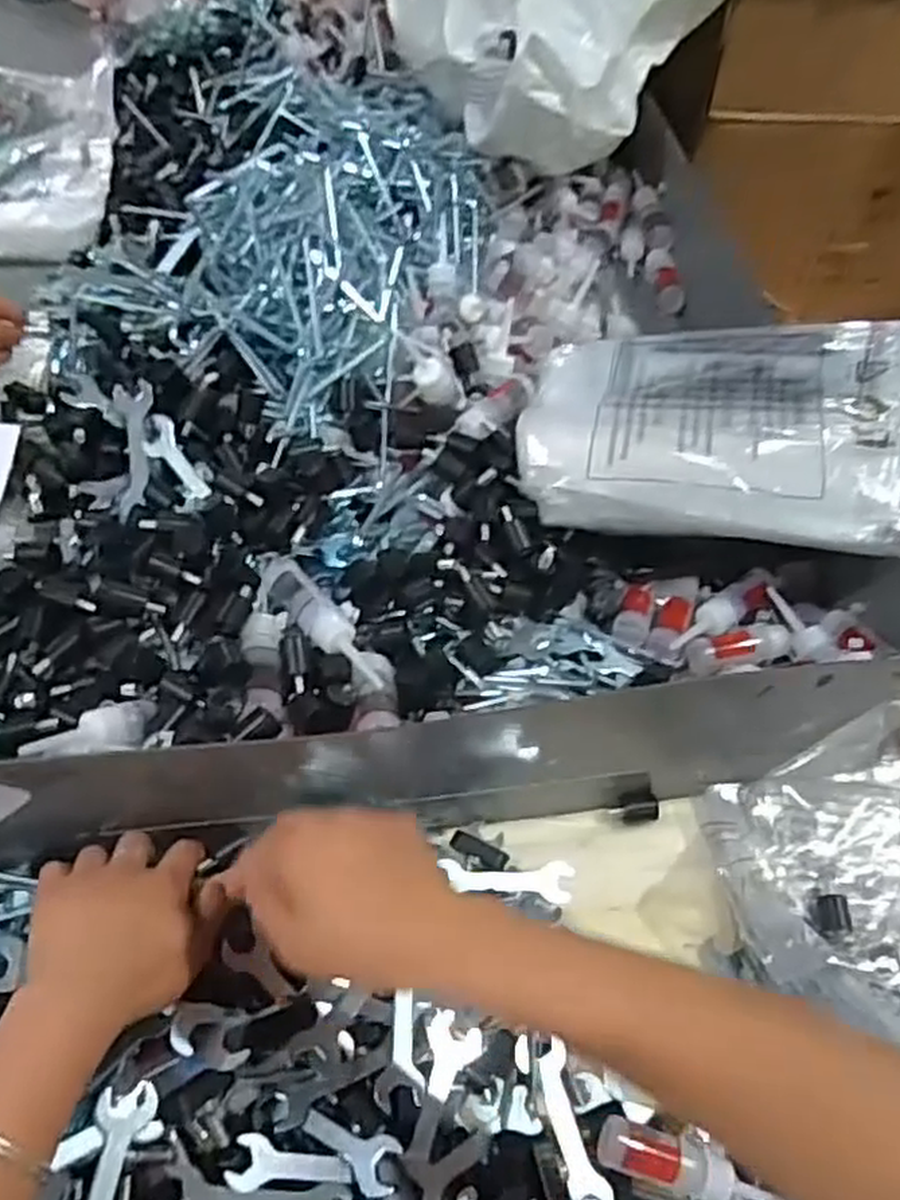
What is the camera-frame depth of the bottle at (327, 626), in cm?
53.4
